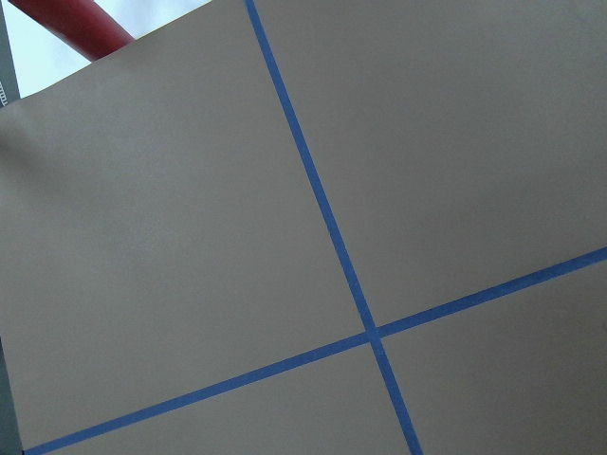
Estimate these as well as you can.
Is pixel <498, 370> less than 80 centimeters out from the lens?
yes
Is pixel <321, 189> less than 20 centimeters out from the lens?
no
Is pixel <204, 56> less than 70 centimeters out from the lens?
yes
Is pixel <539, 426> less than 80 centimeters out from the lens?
yes
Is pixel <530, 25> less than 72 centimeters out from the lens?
yes
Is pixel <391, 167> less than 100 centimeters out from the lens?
yes
